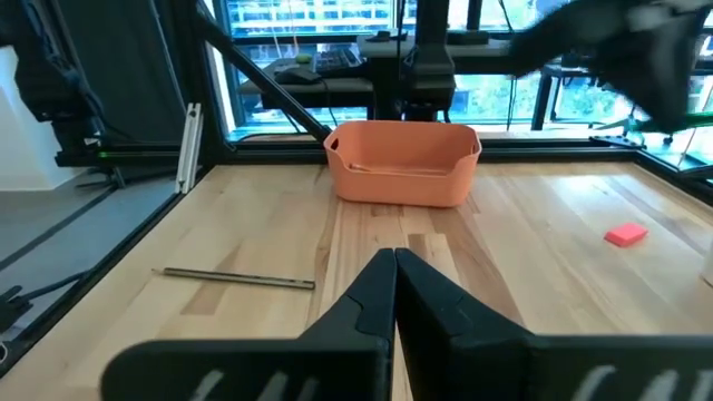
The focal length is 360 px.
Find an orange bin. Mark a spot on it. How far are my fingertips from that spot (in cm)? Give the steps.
Where the fingertips would meet: at (397, 262), depth ≈ 10.9 cm
Orange bin: at (402, 162), depth ≈ 59.4 cm
Ahead = object depth - fingertip depth = 59.4 - 10.9 = 48.5 cm
Right of the fingertips ≈ 5.5 cm
Down from the fingertips ≈ -8.2 cm
Straight-line distance = √(ahead² + right² + down²) = √(48.5² + 5.5² + (-8.2)²) = 49.5 cm
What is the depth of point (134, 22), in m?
2.374
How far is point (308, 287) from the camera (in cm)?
34.6
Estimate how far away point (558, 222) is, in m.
0.450
